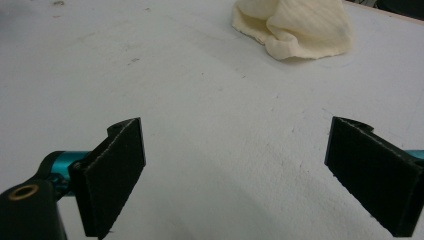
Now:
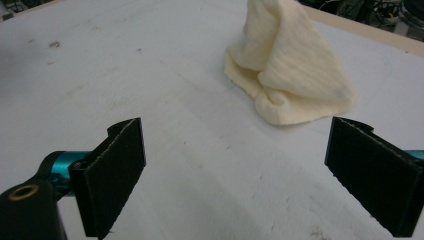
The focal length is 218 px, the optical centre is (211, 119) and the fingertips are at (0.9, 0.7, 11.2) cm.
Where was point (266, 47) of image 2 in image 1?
out of view
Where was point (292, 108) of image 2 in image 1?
[300, 45]
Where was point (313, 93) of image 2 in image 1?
[318, 31]
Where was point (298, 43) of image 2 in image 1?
out of view
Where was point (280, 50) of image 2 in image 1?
out of view
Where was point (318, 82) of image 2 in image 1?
[323, 19]
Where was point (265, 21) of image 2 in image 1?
out of view
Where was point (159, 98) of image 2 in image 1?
[172, 42]
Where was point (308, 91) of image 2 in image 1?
[314, 28]
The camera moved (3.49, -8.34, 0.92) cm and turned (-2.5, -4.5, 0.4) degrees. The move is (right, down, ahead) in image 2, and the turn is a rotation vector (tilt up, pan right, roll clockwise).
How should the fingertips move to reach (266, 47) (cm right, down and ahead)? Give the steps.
Match in image 1: out of view, so can't triangulate
Depth by eye ≈ 22.8 cm
Right of the camera = (x − centre x) × depth / focal length = (266 − 211) × 22.8 / 218 = 5.8 cm
Down from the camera = (y − centre y) × depth / focal length = (47 − 119) × 22.8 / 218 = -7.5 cm
Offset = (right, down, depth) − fingertips = (5.8, -7.5, 22.8) − (0.9, 0.7, 11.2) = (4.9, -8.2, 11.6) cm
Between the fingers? no
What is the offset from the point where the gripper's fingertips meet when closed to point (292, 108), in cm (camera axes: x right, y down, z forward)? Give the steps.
Match in image 1: (300, 45)
Lens distortion: small
With the camera's turn undone = (300, 45) rotated by (2.5, 4.5, -0.4) degrees = (322, 31)
Parallax in y = 31 − 108 = -77 px
Pixels from centre = 31 − 119 = -88 px
Depth = (focal length × move down − pixels from centre × move ahead) / parallax = (218 × (-8.34) − (-88) × 0.92) / (-77) = (-1818.12 − (-80.96)) / (-77) = -1737.16 / (-77) = 22.6 cm
Right of the camera = (x − centre x) × depth / focal length = (292 − 211) × 22.6 / 218 = 8.4 cm
Down from the camera = (y − centre y) × depth / focal length = (108 − 119) × 22.6 / 218 = -1.1 cm
Offset = (right, down, depth) − fingertips = (8.4, -1.1, 22.6) − (0.9, 0.7, 11.2) = (7.5, -1.8, 11.4) cm
Between the fingers? no
